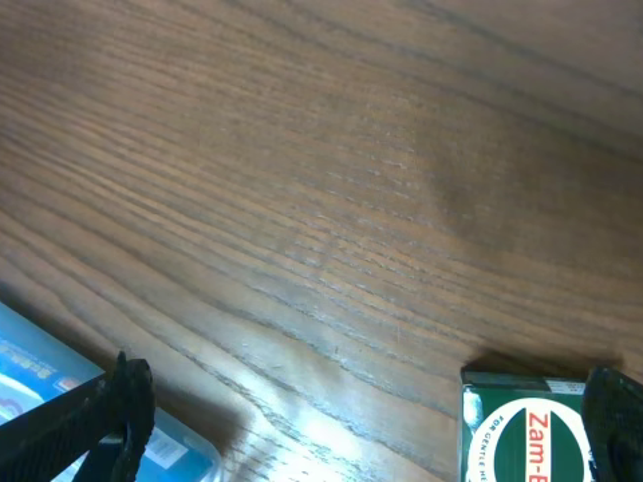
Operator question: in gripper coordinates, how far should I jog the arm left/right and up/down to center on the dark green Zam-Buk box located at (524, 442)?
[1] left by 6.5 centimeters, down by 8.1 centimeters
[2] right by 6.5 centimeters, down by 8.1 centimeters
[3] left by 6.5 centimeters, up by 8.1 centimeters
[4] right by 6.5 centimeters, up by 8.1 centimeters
[2]
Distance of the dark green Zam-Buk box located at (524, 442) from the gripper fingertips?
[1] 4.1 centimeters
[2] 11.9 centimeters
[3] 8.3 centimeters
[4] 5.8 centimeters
[2]
